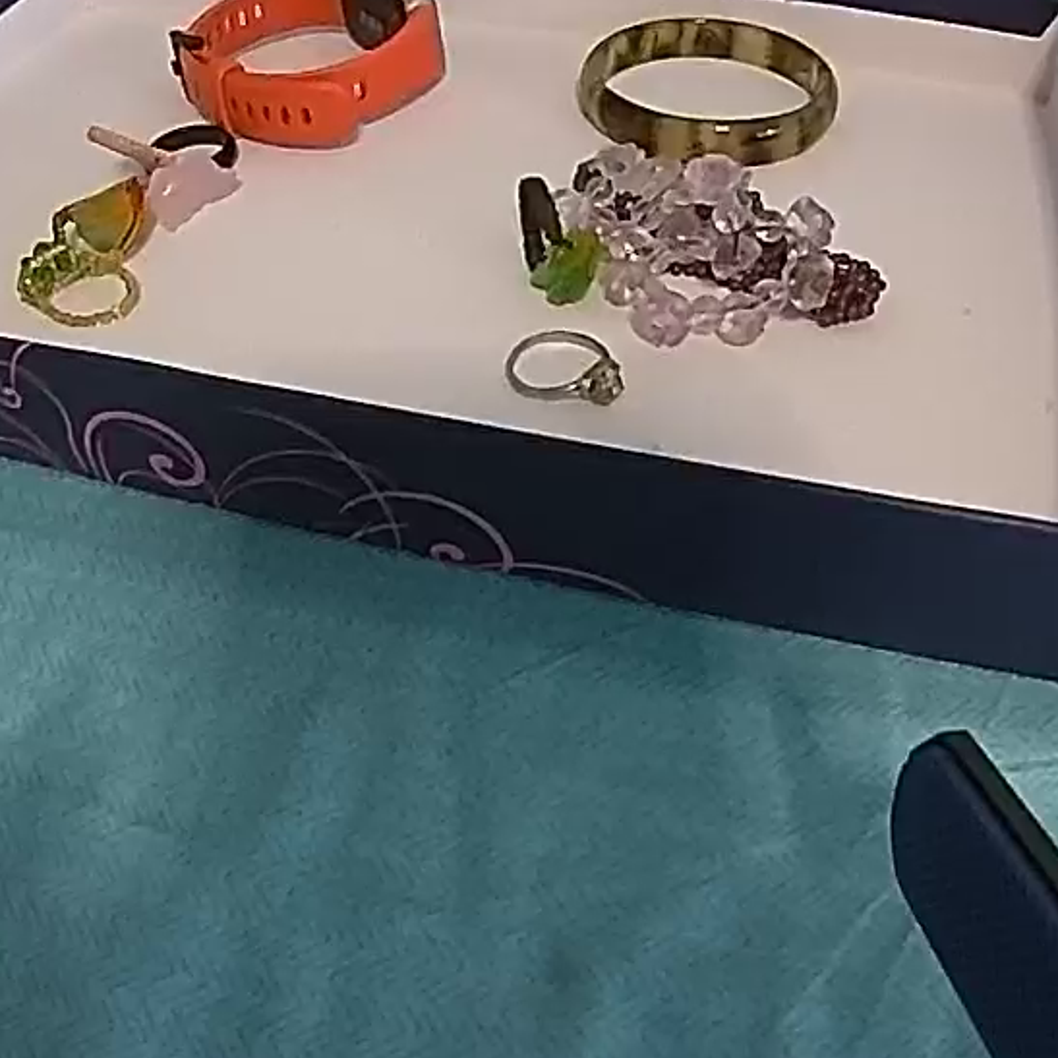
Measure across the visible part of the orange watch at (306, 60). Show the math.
Physical size ~ 6.2 cm
Endpoints: (188, 92), (437, 27)
Size in pixels = sqrt((437 - 188)**2 + (92 - 27)**2) = 257 px
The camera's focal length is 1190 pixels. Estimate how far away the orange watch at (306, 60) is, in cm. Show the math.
Distance = focal length * physical size / size in pixels = 1190 * 6.2 / 257 = 28.7 cm
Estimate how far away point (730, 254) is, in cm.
20.8
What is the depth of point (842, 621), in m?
0.16
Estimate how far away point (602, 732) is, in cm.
15.6
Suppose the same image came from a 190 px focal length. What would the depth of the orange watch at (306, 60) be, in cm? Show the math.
Distance = focal length * physical size / size in pixels = 190 * 6.2 / 257 = 4.6 cm
